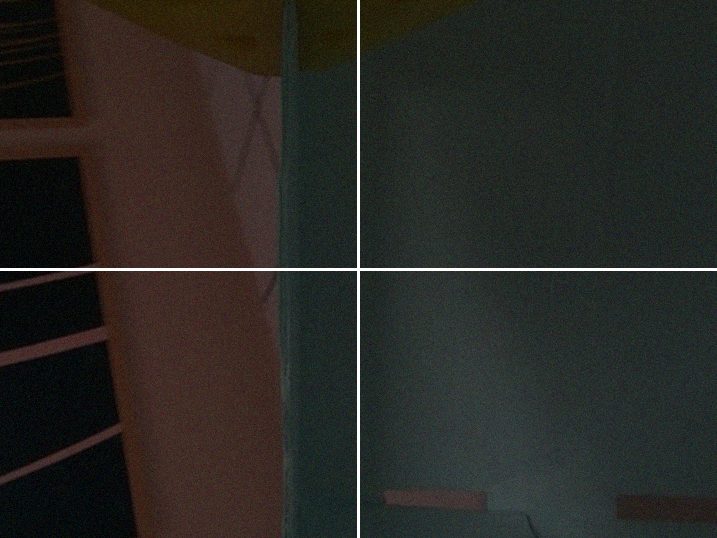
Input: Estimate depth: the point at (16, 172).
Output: approximately 47.4 cm
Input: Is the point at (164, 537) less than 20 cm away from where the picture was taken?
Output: nope
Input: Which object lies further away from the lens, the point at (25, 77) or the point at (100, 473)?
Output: the point at (25, 77)
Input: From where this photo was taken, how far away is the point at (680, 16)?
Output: approximately 10.4 cm
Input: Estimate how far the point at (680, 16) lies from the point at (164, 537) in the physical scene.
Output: approximately 39.8 cm
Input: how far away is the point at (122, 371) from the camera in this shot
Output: approximately 42.9 cm
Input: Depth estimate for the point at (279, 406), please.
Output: approximately 45.0 cm
